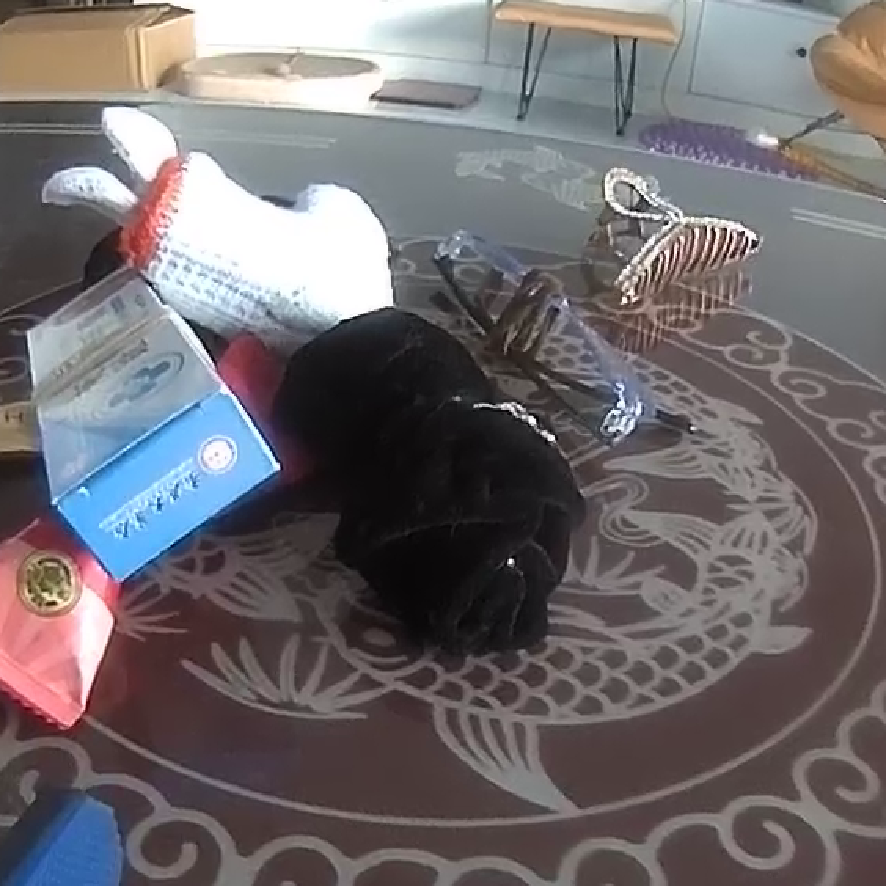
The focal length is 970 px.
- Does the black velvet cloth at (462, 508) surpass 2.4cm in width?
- Yes
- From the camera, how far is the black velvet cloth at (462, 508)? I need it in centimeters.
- I'd estimate 20.1cm.
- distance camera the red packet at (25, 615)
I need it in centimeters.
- Around 18.3cm.
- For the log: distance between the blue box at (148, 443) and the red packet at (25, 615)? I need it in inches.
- Straight line: 2.0in.
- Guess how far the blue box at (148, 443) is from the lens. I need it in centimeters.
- 17.0cm, roughly.
